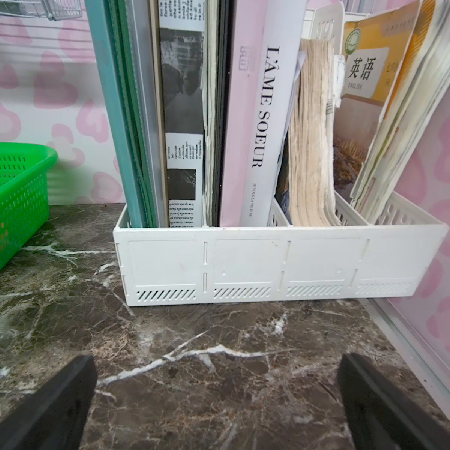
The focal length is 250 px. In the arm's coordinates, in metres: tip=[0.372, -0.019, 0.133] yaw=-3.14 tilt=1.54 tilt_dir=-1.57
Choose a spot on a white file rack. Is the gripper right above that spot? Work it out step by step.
White file rack: pixel (280, 261)
Going straight down, the gripper lands: below the image
Error right in the image ≈ 0.066 m
Error up in the image ≈ 0.148 m
Image right, in the arm's axes = (cos(yaw), sin(yaw)) = (cos(-3.14), sin(-3.14)) = (-1.000, -0.002)
Image up, in the arm's axes = (-sin(yaw), cos(yaw)) = (0.002, -1.000)
Move = error right × image right + error up × image up = 0.066 × (-1.000, -0.002) + 0.148 × (0.002, -1.000) = (-0.066, -0.148) m
Target = tip + move = (0.372, -0.019) + (-0.066, -0.148) = (0.306, -0.167) m
Length of the move = √((-0.066)² + (-0.148)²) = 0.162 m
Lined up (within 0.02 m)? 0.162 ≥ 0.02, so no
